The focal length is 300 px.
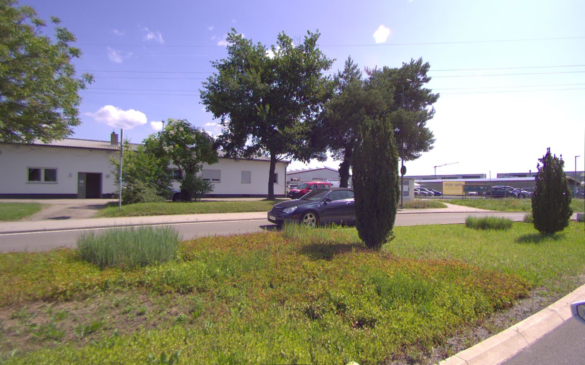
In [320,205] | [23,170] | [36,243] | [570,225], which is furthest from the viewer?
[23,170]

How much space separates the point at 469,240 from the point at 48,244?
10.5 meters

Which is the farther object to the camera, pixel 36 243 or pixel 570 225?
pixel 570 225

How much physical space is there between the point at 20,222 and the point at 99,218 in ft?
7.19

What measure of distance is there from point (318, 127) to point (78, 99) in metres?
16.4

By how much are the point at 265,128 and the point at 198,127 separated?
467cm

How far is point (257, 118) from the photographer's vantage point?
20406mm

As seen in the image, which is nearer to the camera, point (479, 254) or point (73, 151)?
point (479, 254)

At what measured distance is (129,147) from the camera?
16.5 meters

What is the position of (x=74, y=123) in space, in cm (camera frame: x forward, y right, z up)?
(1950, -1432, 384)

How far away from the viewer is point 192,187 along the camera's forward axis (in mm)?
19169

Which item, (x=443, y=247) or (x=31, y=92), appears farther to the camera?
(x=31, y=92)

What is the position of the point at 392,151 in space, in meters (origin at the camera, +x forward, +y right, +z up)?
(6.33, 2.06, 0.67)

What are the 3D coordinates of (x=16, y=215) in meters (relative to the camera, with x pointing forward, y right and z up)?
(11.05, -10.25, -1.08)

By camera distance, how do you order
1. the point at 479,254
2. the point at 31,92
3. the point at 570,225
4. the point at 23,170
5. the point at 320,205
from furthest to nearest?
the point at 23,170
the point at 31,92
the point at 570,225
the point at 320,205
the point at 479,254

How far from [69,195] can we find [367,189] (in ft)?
89.9

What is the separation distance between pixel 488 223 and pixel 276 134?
1304 cm

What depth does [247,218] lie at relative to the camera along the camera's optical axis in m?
12.6

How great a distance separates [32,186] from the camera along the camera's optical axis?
23582mm

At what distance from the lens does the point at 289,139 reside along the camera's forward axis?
2129cm

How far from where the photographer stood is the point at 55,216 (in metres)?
11.5

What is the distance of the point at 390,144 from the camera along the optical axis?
6300 mm

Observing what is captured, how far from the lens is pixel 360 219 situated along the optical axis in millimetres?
6439
